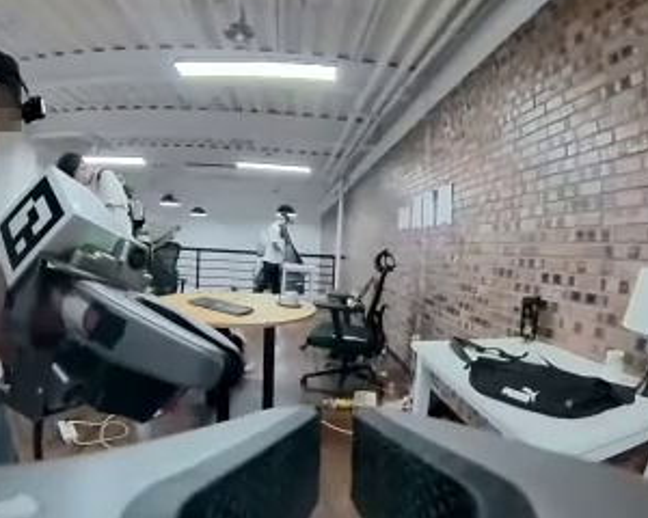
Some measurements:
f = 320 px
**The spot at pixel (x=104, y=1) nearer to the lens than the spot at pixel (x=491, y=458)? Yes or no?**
no

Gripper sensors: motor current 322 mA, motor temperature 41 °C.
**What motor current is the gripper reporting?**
The gripper reports a motor current of 322 mA.

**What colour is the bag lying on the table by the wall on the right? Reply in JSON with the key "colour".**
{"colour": "black"}

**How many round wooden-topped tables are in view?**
There is one round wooden-topped table.

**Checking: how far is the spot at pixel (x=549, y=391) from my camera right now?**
about 0.69m

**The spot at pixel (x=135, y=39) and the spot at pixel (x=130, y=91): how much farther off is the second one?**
about 1.17m

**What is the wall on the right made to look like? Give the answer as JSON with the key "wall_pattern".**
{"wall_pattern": "brick"}

